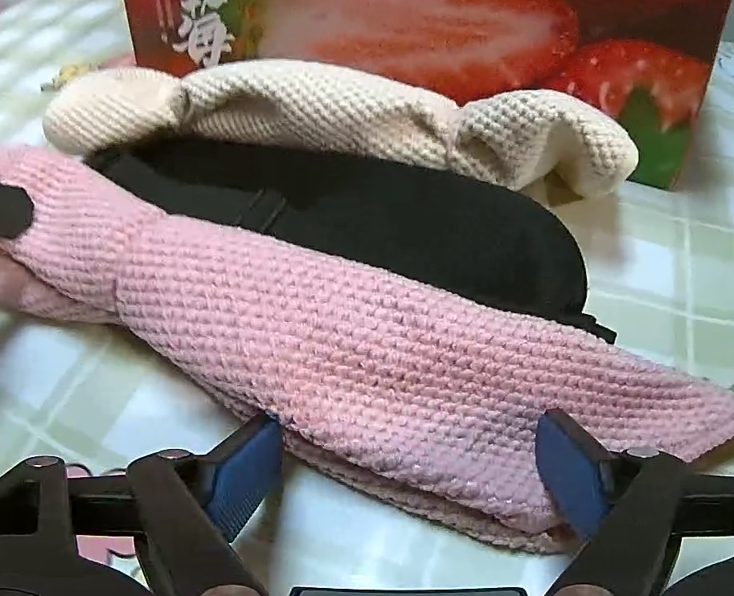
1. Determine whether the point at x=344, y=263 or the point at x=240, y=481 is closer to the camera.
point at x=240, y=481
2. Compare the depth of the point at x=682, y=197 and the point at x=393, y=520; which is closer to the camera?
point at x=393, y=520
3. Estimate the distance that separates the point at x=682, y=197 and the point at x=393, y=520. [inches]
8.0
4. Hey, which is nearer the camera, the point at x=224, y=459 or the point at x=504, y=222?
point at x=224, y=459
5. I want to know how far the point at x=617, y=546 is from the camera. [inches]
2.6
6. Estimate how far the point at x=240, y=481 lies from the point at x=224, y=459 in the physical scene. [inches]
0.3
